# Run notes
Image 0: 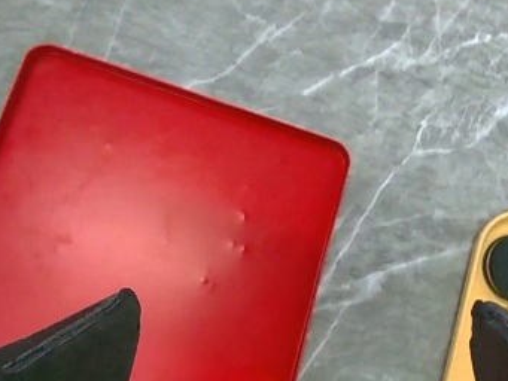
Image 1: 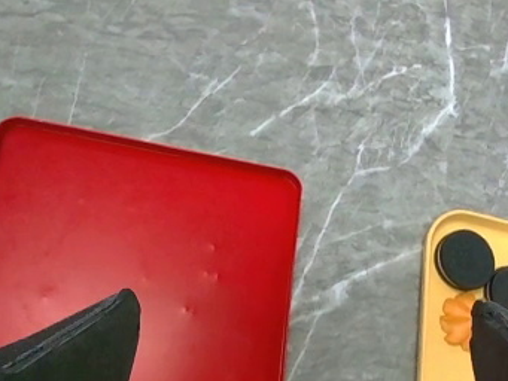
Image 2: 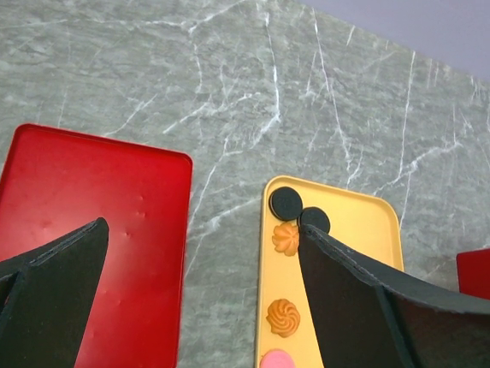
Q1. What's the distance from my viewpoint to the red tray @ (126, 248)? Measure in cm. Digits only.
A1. 36.5

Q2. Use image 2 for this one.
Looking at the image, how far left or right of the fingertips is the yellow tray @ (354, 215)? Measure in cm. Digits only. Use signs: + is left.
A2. -20.4

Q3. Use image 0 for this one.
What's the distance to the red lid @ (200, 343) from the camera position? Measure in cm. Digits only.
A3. 33.9

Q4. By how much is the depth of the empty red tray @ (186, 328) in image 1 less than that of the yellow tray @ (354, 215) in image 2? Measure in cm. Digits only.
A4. 11.3

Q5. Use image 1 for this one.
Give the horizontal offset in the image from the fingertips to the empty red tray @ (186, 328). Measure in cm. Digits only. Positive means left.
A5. 8.3

